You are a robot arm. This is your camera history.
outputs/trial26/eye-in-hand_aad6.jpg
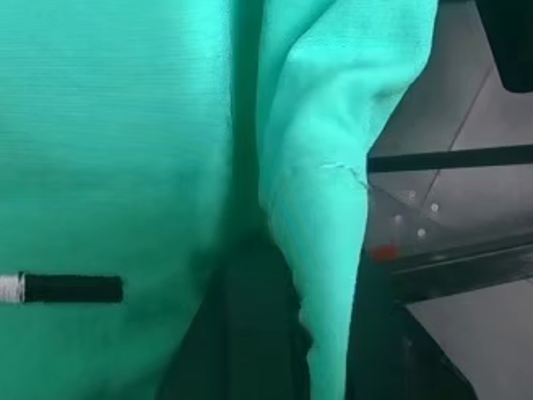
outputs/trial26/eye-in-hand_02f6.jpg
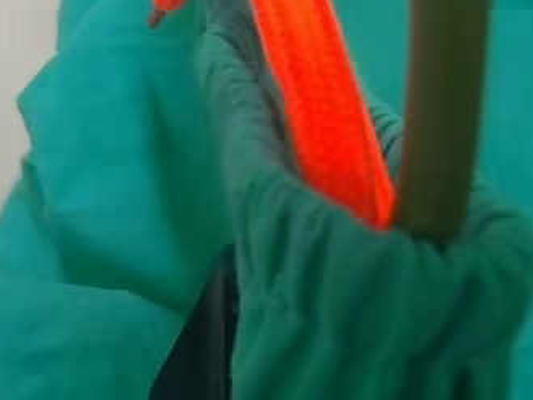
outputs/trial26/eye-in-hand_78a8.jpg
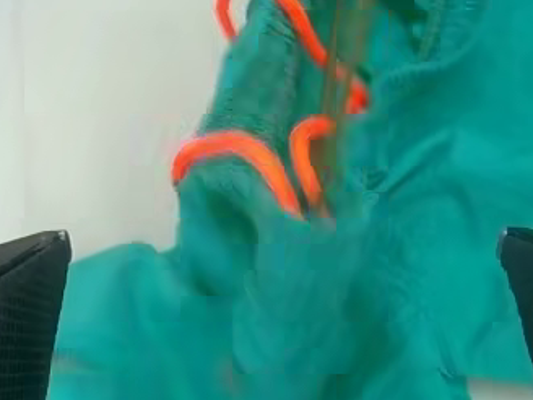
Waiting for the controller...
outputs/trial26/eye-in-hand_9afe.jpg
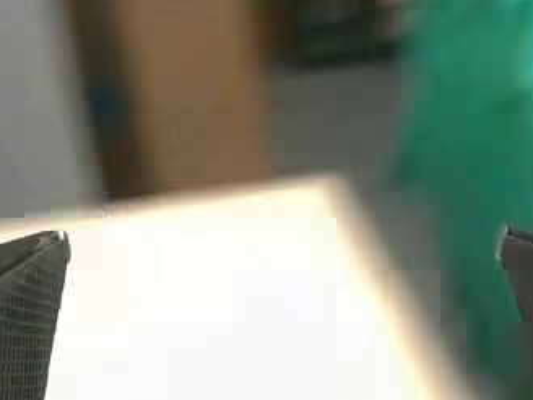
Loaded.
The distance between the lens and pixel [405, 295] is 34.0 cm.
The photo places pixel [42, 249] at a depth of 9.3 cm.
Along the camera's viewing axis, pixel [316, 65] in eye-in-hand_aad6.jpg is 8.0 cm out.
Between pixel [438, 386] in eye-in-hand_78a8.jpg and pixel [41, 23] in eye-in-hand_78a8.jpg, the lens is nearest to pixel [438, 386] in eye-in-hand_78a8.jpg.
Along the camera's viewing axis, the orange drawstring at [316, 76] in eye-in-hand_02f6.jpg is 6.4 cm out.
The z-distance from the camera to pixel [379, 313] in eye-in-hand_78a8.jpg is 22.9 cm.
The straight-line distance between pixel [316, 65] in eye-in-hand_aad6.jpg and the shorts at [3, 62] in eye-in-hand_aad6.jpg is 4.0 cm.
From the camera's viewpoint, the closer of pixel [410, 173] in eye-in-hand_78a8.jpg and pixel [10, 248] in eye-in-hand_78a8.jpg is pixel [10, 248] in eye-in-hand_78a8.jpg.
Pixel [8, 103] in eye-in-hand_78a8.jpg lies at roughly 39.5 cm from the camera.
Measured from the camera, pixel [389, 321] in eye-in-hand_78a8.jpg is 22.8 cm away.
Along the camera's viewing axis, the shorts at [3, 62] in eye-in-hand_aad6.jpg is 8.0 cm out.
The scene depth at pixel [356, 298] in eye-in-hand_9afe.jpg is 34.2 cm.
